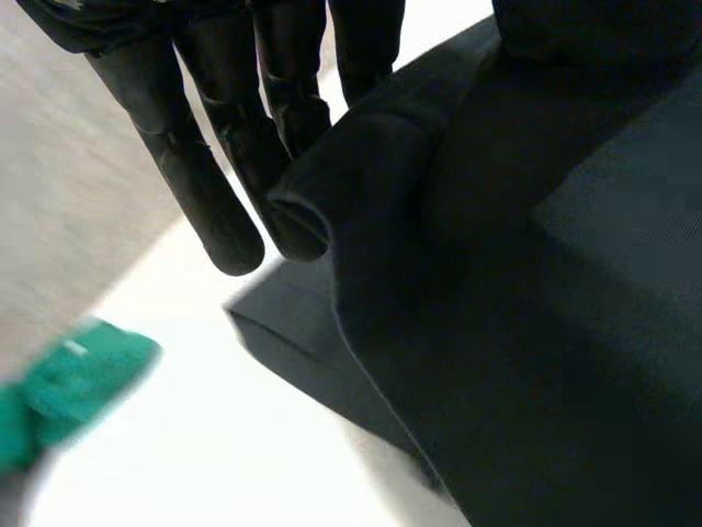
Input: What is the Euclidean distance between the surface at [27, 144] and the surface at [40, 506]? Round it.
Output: 44 centimetres
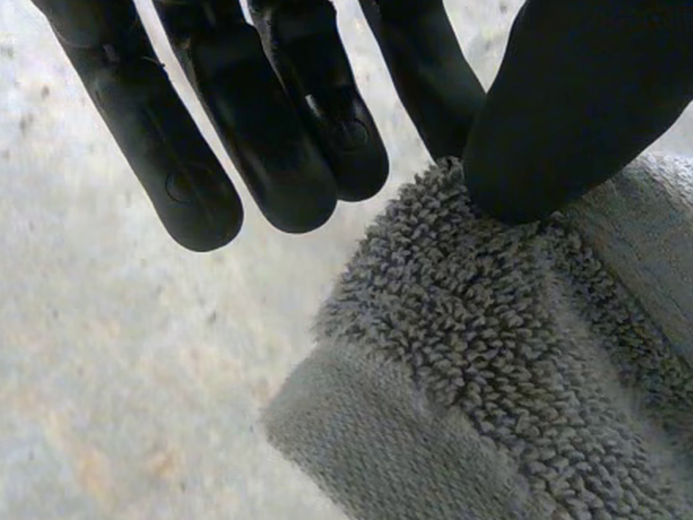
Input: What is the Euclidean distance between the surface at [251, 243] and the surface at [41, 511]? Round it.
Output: 31 centimetres
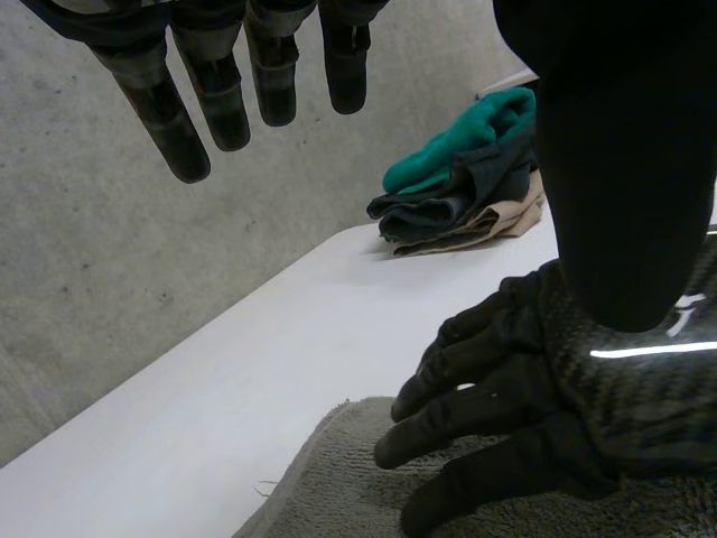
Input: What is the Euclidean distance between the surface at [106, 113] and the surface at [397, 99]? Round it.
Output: 81 centimetres
